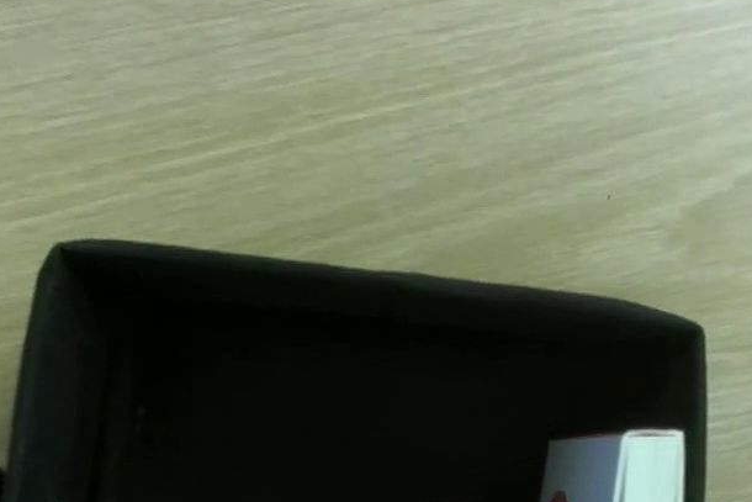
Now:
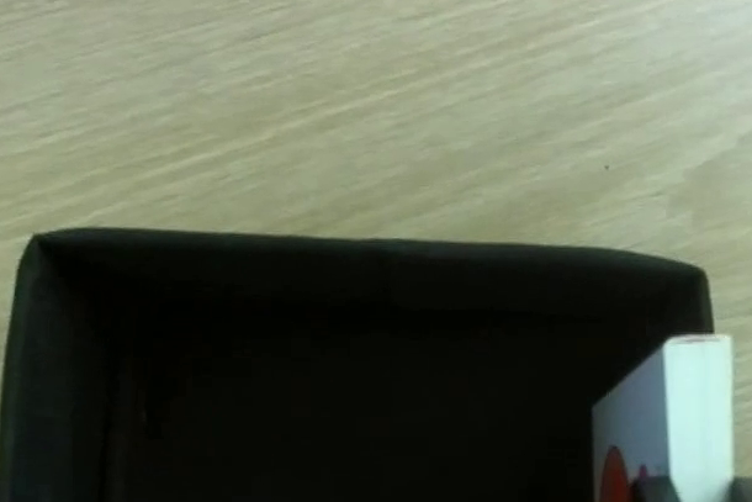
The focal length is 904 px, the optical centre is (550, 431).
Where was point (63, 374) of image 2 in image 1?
[72, 373]
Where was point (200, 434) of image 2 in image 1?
[195, 430]
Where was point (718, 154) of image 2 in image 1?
[715, 194]
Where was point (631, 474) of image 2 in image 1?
moved
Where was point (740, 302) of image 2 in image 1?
[723, 338]
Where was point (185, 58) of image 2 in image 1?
[200, 52]
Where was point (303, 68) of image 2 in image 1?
[319, 73]
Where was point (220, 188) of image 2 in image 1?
[228, 186]
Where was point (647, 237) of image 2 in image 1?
[642, 269]
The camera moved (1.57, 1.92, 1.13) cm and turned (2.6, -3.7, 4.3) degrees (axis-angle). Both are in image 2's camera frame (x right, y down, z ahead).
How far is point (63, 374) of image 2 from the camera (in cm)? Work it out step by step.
In image 1: (72, 373)
Lens distortion: small
Without the rotation = (72, 373) rotated by (-2.6, 3.7, -4.3) degrees = (143, 448)
Parallax in x = 143 - 63 = 80 px
Pixels from centre = 143 - 550 = -407 px
Depth = (focal length · move right - pixels from centre · move ahead) / parallax = (904 · 1.57 - (-407) · 1.13) / 80 = (1419.28 - (-459.91)) / 80 = 1879.19 / 80 = 23.5 cm
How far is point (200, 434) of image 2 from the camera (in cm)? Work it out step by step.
In image 1: (195, 430)
Lens distortion: small
Without the rotation = (195, 430) rotated by (-2.6, 3.7, -4.3) degrees = (263, 494)
Parallax in x = 263 - 200 = 63 px
Pixels from centre = 263 - 550 = -287 px
Depth = (focal length · move right - pixels from centre · move ahead) / parallax = (904 · 1.57 - (-287) · 1.13) / 63 = (1419.28 - (-324.31)) / 63 = 1743.59 / 63 = 27.7 cm
